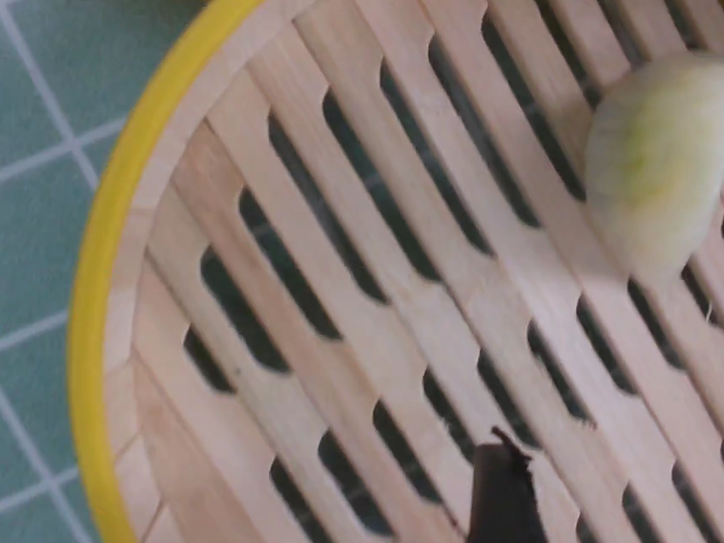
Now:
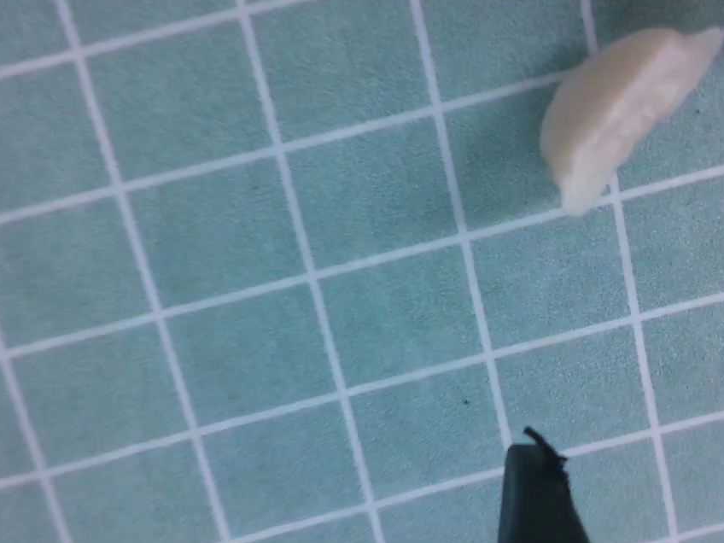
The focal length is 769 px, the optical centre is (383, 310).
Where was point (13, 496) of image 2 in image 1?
out of view
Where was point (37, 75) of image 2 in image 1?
out of view
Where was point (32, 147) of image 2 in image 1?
out of view
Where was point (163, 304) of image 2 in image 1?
out of view
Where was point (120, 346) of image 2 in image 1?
out of view
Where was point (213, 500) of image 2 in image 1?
out of view
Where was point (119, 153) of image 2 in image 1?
out of view
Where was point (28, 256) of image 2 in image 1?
out of view
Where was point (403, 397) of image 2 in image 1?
out of view
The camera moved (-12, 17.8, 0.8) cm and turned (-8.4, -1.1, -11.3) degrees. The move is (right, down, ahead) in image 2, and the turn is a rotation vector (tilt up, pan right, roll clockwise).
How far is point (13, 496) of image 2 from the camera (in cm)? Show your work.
Match in image 1: out of view, so can't triangulate
Depth by eye ~ 23.6 cm
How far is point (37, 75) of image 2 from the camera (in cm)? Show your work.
Match in image 1: out of view, so can't triangulate
Depth by eye ~ 21.5 cm
